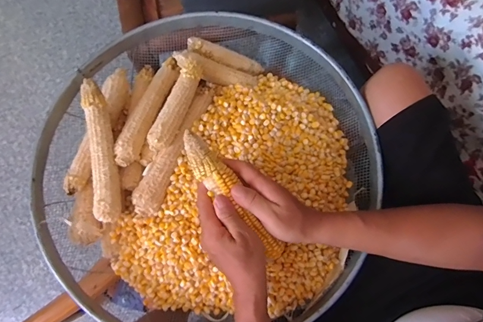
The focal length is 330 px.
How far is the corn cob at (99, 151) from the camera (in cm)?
49.5
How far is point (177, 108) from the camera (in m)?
0.503
